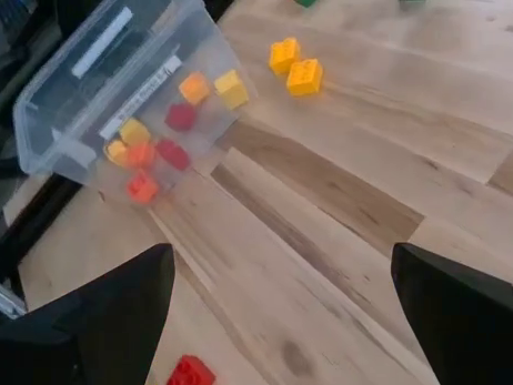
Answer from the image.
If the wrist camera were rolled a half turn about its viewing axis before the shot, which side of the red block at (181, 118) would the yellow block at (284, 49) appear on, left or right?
left
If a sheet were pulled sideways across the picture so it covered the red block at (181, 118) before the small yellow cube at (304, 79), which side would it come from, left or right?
left
